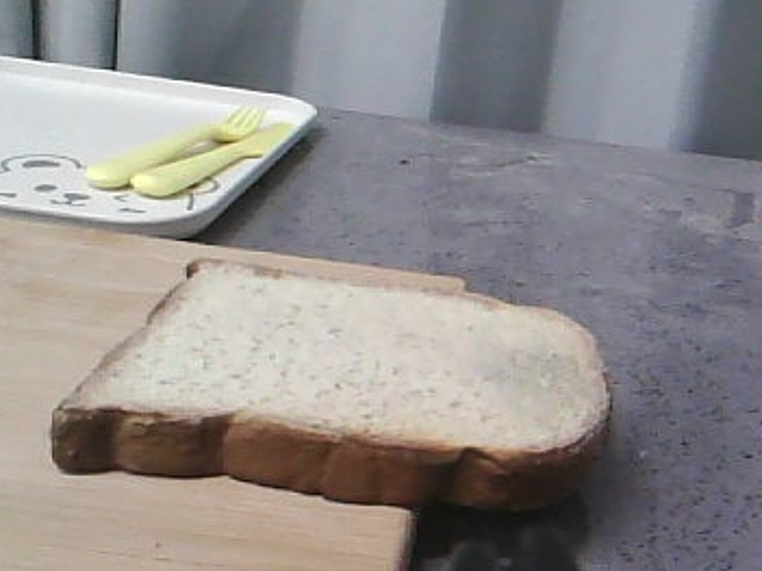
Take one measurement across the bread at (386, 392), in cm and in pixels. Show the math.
True size: about 13.7 cm
Edge pixels: (100, 360), (607, 417)
Size in pixels = sqrt((607 - 100)^2 + (417 - 360)^2) = 510 px
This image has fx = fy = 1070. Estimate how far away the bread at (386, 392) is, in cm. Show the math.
Depth = focal length * true size / size in pixels = 1070 * 13.7 / 510 = 28.7 cm
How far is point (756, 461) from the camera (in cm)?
34.4
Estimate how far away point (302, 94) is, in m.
0.772
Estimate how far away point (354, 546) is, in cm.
25.1
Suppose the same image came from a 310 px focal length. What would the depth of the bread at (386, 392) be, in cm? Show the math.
Depth = focal length * true size / size in pixels = 310 * 13.7 / 510 = 8.3 cm
